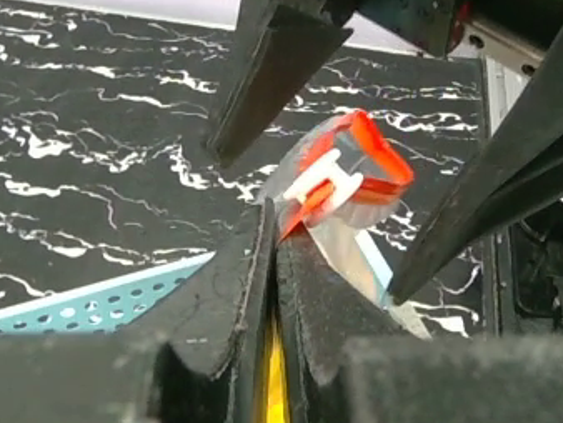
The spot at (453, 87) has a depth from the camera of 0.713 metres.
The spot at (372, 32) sits 0.773 metres from the camera.
The camera's distance to the spot at (560, 149) is greater than its distance to the spot at (250, 355) by 0.089 metres.
Of the two, the spot at (177, 174) and the spot at (165, 34), the farther is the spot at (165, 34).
Relative to the camera, the spot at (355, 137) sits at a depth of 0.139 metres.
